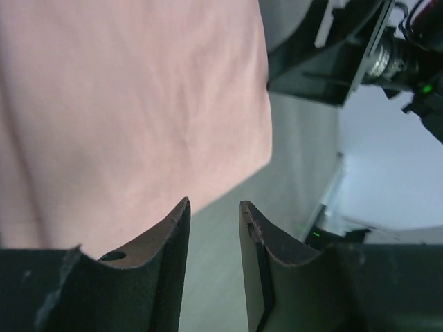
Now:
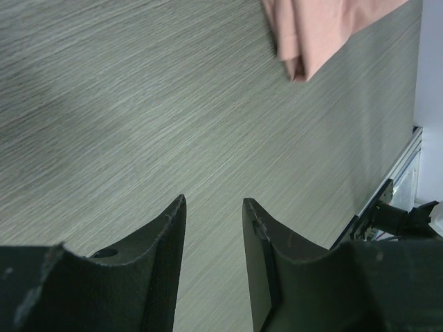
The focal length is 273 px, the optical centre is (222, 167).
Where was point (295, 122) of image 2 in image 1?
hidden
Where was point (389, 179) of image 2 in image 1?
[322, 204]
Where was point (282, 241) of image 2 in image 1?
on the gripper
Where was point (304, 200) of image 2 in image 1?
hidden
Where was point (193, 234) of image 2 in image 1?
hidden
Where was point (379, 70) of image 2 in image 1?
[307, 113]
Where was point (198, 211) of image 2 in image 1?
hidden
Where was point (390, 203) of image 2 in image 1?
[324, 226]
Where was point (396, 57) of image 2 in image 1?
hidden
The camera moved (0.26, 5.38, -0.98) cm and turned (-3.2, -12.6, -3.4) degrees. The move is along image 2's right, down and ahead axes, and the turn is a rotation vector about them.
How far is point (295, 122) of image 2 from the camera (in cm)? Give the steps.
Match in image 1: hidden, so can't triangulate
Depth by eye ≈ 35.7 cm
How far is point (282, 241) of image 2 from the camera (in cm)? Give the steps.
Match in image 1: it moves with the camera, so can't triangulate
Depth by eye ≈ 8.5 cm
